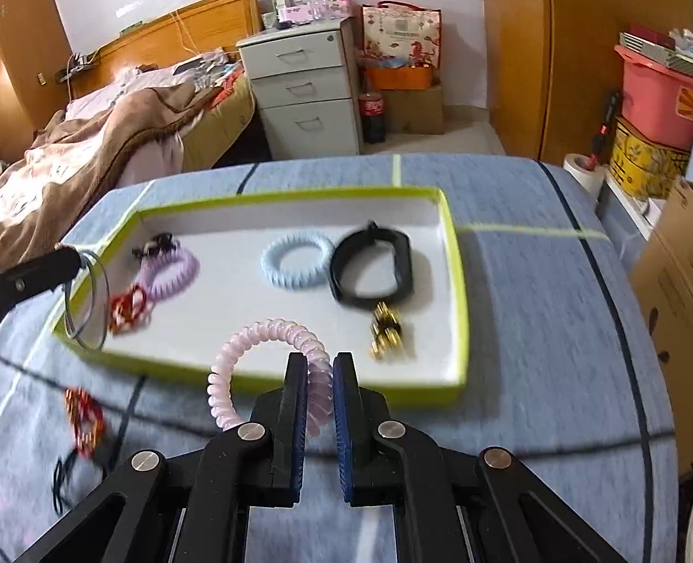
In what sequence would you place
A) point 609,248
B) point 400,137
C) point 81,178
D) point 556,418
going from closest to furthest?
point 556,418 → point 609,248 → point 81,178 → point 400,137

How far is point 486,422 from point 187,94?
136.0 cm

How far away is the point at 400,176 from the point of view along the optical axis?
30.1cm

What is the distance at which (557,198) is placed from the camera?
26.0 cm

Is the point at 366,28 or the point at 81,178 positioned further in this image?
the point at 366,28

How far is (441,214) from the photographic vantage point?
23.4 cm

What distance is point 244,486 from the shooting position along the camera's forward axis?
0.208 feet

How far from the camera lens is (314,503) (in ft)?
0.446

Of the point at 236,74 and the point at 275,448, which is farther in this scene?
the point at 236,74

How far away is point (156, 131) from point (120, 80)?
114.8 centimetres

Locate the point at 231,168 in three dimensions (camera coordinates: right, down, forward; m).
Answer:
(-0.131, -0.130, 0.364)

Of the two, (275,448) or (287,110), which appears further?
(287,110)

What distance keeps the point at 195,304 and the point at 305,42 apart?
113.7cm

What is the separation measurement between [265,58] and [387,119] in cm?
60.9

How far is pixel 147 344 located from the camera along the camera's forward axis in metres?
0.208

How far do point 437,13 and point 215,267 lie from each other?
1451 millimetres

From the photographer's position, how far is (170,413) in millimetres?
172

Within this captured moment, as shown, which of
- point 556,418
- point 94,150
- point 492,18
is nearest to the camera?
point 556,418

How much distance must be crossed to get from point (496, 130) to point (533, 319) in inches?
58.87

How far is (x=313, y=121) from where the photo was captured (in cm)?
124.0

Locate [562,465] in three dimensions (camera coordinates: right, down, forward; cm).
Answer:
(10.9, 9.0, 12.7)

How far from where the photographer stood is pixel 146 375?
191mm

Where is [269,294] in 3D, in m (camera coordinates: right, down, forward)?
(-0.052, 0.008, 0.227)
